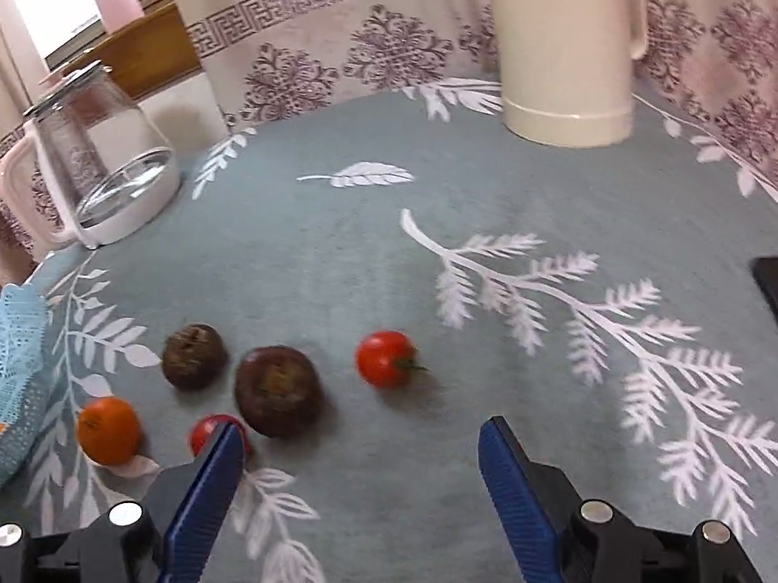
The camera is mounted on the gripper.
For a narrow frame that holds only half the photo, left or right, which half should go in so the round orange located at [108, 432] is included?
left
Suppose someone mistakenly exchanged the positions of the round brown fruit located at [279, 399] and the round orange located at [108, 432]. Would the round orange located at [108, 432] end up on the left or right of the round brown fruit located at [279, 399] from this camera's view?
right
